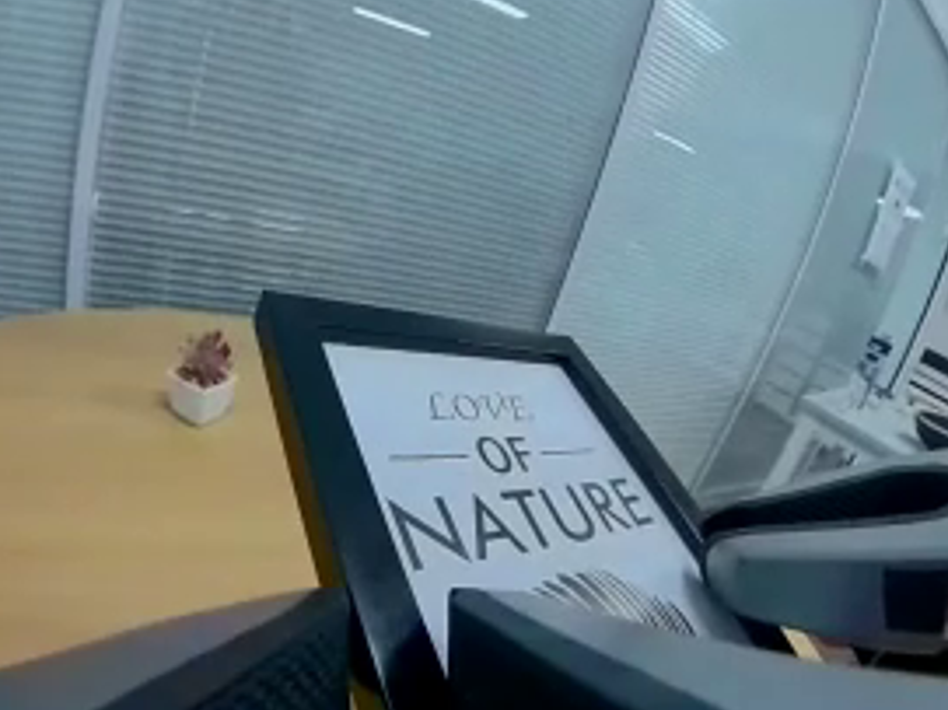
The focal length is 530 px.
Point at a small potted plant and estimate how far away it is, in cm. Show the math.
Location: (204, 382)
Edges: (201, 334), (201, 424)
Size in the image = 424 - 334 = 90 px
True size ≈ 9.0 cm
Distance = focal length × true size / size in the image = 530 × 9.0 / 90 = 53.0 cm
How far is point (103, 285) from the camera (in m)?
0.962
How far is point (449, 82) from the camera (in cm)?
104.0
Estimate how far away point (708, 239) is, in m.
1.508
